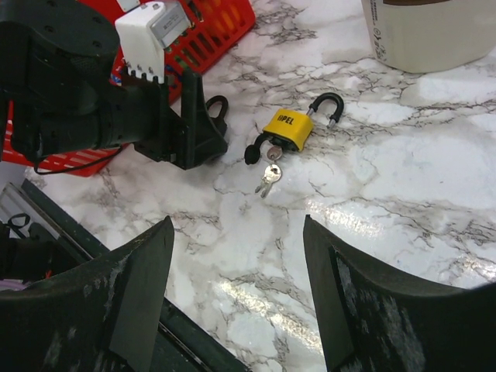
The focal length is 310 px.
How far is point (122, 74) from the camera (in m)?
0.312
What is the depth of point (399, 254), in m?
0.266
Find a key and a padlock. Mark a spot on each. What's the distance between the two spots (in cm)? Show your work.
Key: pixel (273, 174), depth ≈ 35.2 cm
Padlock: pixel (288, 131), depth ≈ 32.5 cm
Difference across the image ≈ 4.7 cm
Depth difference = 35.2 - 32.5 = 2.7 cm
Straight-line distance = √(difference across the image² + depth difference²) = √(4.7² + 2.7²) = 5.4 cm
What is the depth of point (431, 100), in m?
0.292
